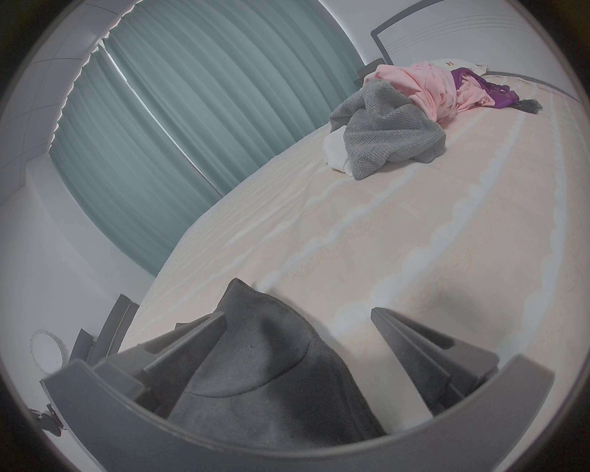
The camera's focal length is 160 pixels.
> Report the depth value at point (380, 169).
About 180 mm.
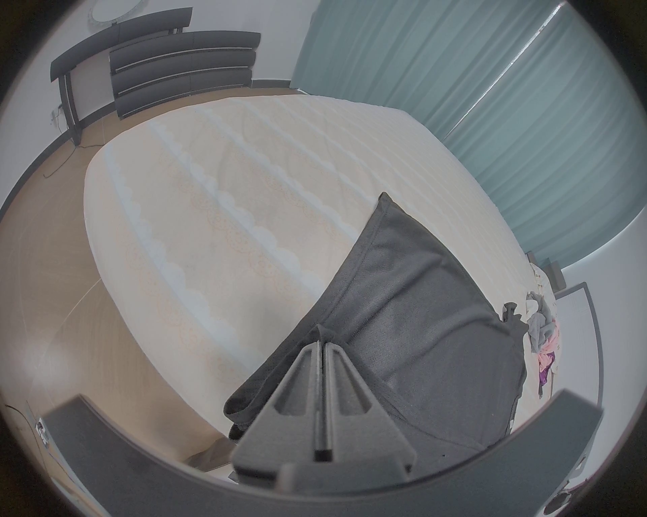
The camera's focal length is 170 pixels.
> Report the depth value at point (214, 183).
About 156 mm.
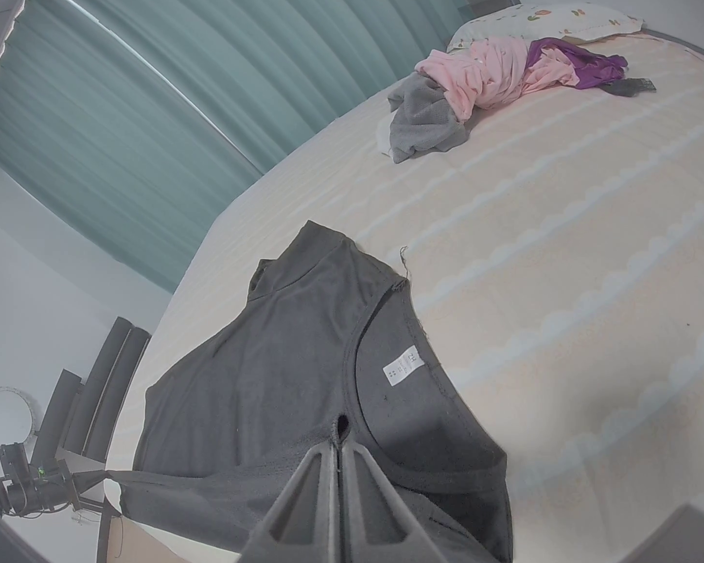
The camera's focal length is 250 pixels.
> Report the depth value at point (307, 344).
About 256 mm.
